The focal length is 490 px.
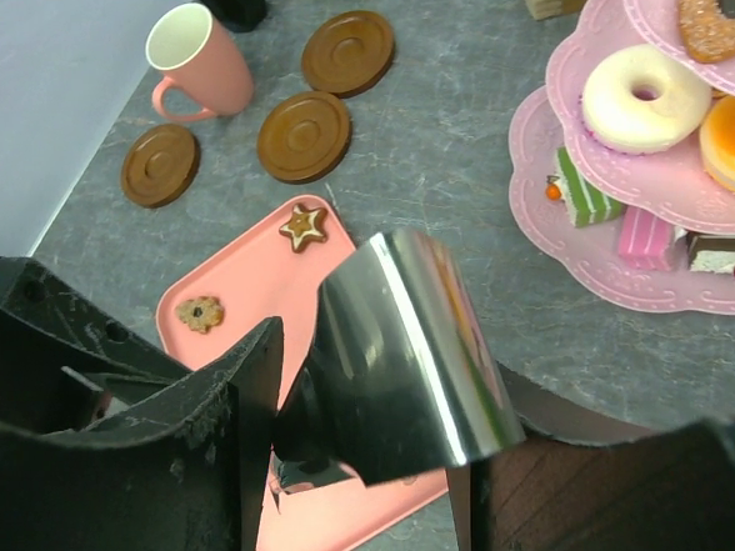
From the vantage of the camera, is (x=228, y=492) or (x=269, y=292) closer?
(x=228, y=492)

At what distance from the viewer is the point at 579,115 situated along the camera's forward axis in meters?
0.32

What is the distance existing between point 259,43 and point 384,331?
61.9 cm

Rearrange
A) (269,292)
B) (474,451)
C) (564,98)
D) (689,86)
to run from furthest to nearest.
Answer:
(269,292) → (564,98) → (689,86) → (474,451)

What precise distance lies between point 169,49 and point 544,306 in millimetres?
466

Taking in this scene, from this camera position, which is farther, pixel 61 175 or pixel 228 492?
pixel 61 175

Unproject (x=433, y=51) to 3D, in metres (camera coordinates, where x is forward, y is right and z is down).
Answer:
(0.514, 0.069, -0.236)

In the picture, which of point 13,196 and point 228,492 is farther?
point 13,196

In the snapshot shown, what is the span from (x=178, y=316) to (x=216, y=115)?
248mm

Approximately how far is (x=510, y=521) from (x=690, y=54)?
0.23m

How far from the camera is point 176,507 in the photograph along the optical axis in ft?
0.21

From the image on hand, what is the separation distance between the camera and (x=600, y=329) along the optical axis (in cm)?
38.4

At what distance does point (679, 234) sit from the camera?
0.35m

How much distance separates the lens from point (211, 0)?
559mm

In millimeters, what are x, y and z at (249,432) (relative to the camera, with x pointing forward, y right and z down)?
(105, -25, 34)

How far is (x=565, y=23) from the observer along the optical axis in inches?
18.66

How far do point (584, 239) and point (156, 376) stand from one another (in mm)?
342

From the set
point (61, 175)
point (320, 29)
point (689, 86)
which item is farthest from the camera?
point (61, 175)

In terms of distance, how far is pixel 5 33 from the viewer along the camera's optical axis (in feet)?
1.89

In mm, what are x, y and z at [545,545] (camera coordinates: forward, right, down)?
(66, 24, 37)

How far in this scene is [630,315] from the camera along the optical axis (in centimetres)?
38.0

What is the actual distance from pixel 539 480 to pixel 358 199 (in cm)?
44.1

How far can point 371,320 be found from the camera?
8.3cm
